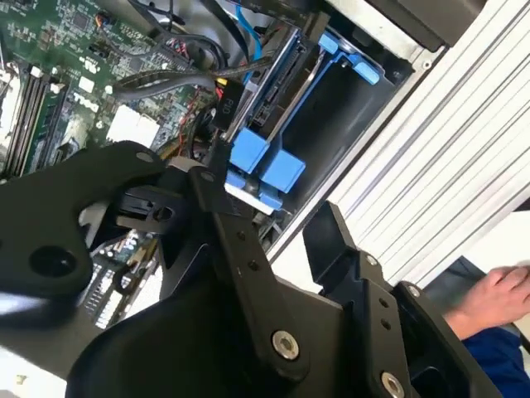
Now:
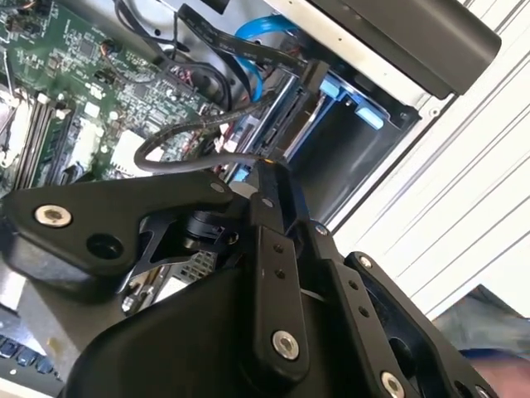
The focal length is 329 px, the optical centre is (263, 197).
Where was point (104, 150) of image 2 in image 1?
[99, 126]
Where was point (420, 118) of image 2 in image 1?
[413, 71]
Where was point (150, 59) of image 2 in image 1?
[145, 32]
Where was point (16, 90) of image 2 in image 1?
[8, 65]
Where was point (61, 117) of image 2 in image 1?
[56, 91]
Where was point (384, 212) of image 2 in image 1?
[375, 184]
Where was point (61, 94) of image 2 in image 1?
[55, 68]
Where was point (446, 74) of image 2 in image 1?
[438, 26]
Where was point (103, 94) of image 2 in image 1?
[97, 68]
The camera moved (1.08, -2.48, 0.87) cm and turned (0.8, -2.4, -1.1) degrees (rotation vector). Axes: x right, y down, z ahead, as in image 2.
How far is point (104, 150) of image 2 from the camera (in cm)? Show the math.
Same point in image 1: (99, 126)
Lens distortion: small
Without the rotation = (99, 126) rotated by (-0.8, 2.4, 1.1) degrees = (118, 129)
Parallax in y = 129 - 150 = -21 px
Pixels from centre = 129 - 197 = -68 px
Depth = (focal length · move down - pixels from centre · move ahead) / parallax = (329 · (-2.48) - (-68) · 0.87) / (-21) = (-815.92 - (-59.16)) / (-21) = -756.76 / (-21) = 36.0 cm
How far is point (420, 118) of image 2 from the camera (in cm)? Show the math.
Same point in image 1: (413, 71)
Lens distortion: small
Without the rotation = (413, 71) rotated by (-0.8, 2.4, 1.1) degrees = (432, 77)
Parallax in y = 77 - 118 = -41 px
Pixels from centre = 77 - 197 = -120 px
Depth = (focal length · move down - pixels from centre · move ahead) / parallax = (329 · (-2.48) - (-120) · 0.87) / (-41) = (-815.92 - (-104.4)) / (-41) = -711.52 / (-41) = 17.4 cm
